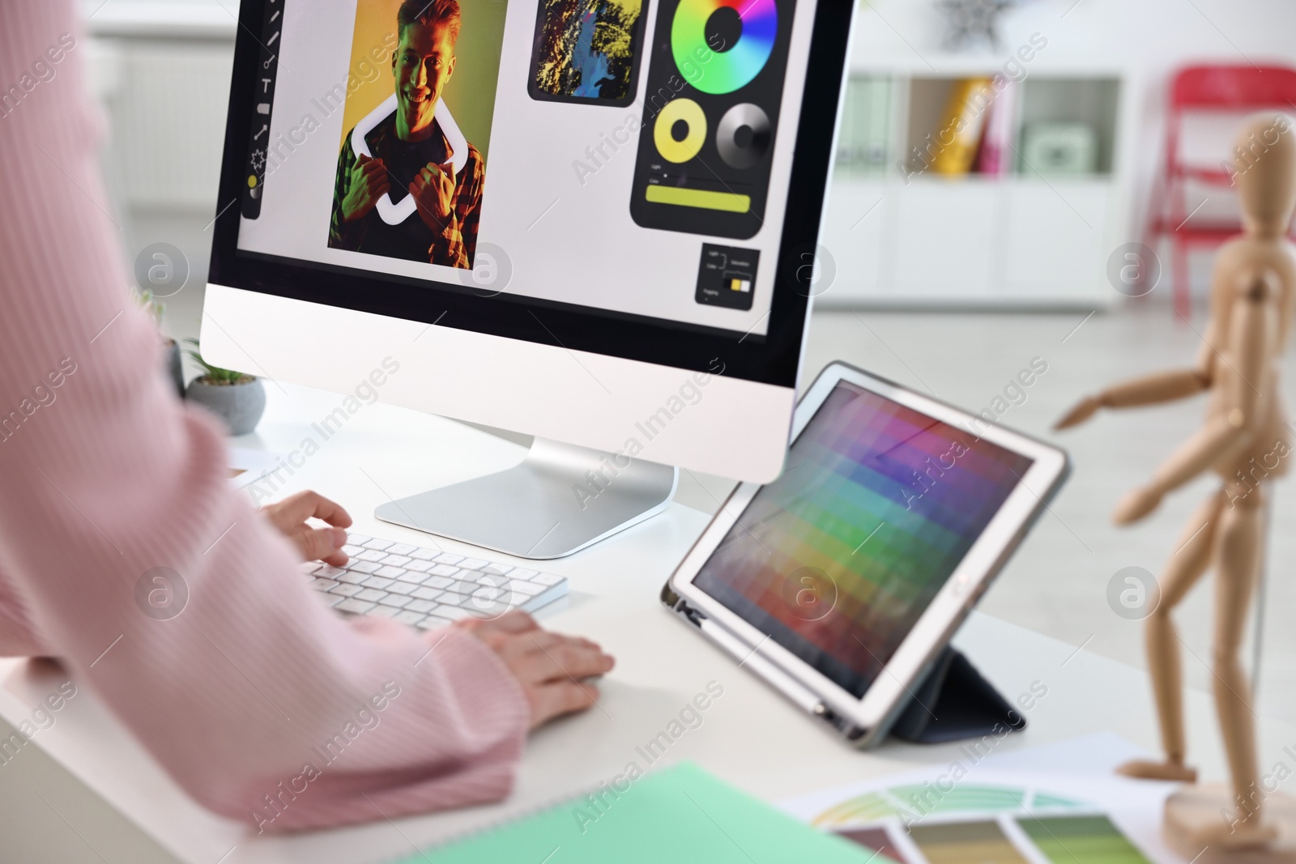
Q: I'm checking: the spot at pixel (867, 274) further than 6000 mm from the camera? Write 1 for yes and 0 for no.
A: 0
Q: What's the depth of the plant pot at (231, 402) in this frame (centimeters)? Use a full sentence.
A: From the viewpoint of this photo, the plant pot at (231, 402) is 138.0 cm away.
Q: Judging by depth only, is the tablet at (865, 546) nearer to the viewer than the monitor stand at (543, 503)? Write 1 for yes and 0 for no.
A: 1
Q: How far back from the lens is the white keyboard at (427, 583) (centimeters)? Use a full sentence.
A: Measured from the camera, the white keyboard at (427, 583) is 107.6 cm away.
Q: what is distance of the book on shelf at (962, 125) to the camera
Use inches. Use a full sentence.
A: The camera sees the book on shelf at (962, 125) at a depth of 177.9 in.
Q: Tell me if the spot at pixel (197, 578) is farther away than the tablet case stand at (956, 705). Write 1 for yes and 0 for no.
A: 0
